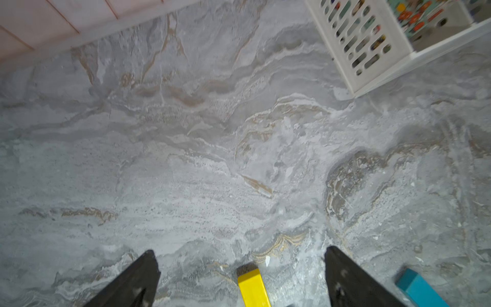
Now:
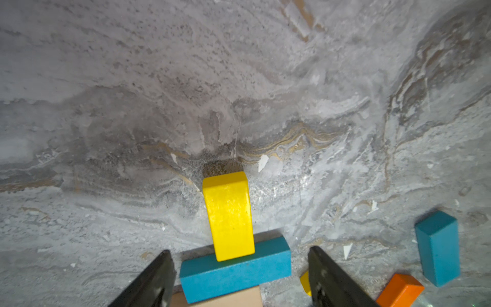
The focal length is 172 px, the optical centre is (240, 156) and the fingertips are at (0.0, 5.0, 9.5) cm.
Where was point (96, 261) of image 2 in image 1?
out of view
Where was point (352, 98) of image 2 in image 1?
[304, 214]
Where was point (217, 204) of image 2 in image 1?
[247, 292]
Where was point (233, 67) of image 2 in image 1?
[242, 218]
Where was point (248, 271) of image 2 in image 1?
out of view
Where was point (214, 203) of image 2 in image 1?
[245, 291]
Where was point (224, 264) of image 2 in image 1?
out of view
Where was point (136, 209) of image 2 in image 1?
[204, 304]
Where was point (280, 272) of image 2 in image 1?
out of view
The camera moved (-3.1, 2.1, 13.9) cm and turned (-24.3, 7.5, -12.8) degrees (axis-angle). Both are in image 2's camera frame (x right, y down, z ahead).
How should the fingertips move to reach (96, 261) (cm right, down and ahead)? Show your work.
Same point in image 1: out of view, so can't triangulate
Depth: about 12.9 cm
Right of the camera: about -10.8 cm
Down from the camera: about 7.4 cm
Offset = (right, down, depth) - fingertips = (-10.8, 7.4, 12.9) - (0.0, 5.0, 9.5) = (-10.8, 2.4, 3.4) cm
If I closed now, would that point be between the fingertips? no
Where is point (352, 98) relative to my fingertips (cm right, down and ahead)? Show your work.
Same point in image 1: (304, 214)
Lens distortion: small
With the camera's turn undone = (304, 214) rotated by (24.3, -7.5, 12.8) degrees = (271, 148)
Disparity in x = 271 - 352 = -81 px
Pixels from centre = 271 - 240 = 31 px
Depth = (focal length * move right - pixels from centre * move ahead) / disparity = (172 * (-3.1) - 31 * 13.9) / (-81) = (-533.2 - 430.9) / (-81) = -964.1 / (-81) = 11.9 cm
Right of the camera: about 7.8 cm
Down from the camera: about -3.8 cm
Offset = (right, down, depth) - fingertips = (7.8, -3.8, 11.9) - (0.0, 5.0, 9.5) = (7.8, -8.8, 2.4) cm
If I closed now, would that point be between the fingertips? no
